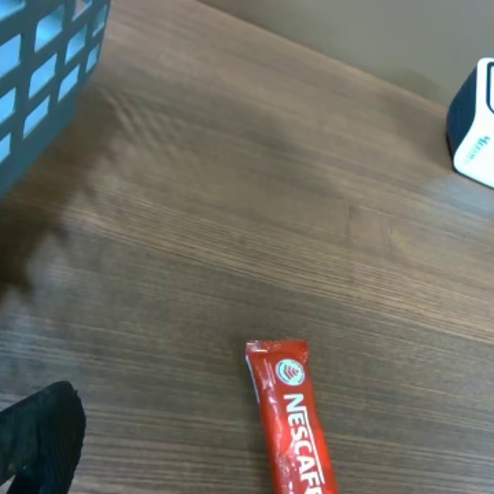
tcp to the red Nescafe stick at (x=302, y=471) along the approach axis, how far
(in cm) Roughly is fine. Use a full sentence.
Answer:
The remaining forward travel before the fingers are even with the red Nescafe stick at (x=302, y=471) is 6 cm.
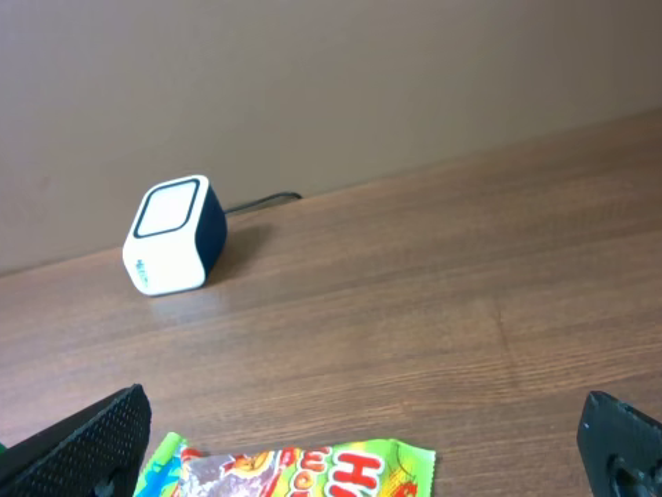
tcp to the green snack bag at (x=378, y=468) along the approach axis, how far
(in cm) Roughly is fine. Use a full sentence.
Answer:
The remaining forward travel before the fingers are even with the green snack bag at (x=378, y=468) is 9 cm.
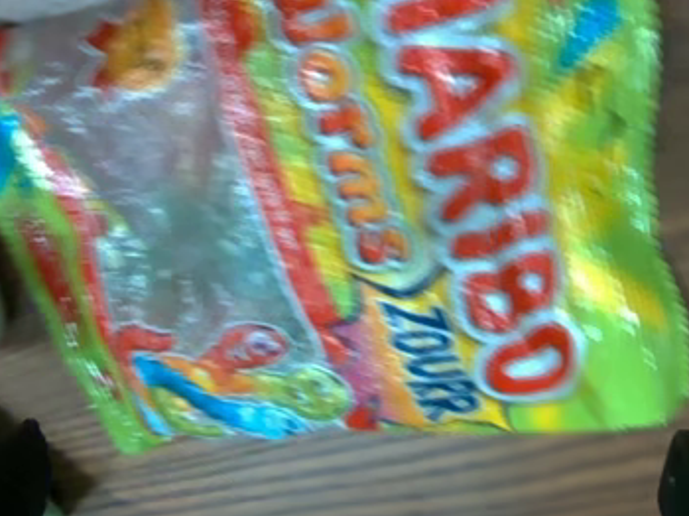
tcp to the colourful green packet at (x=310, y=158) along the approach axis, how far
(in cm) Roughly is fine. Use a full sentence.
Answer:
The remaining forward travel before the fingers are even with the colourful green packet at (x=310, y=158) is 6 cm.
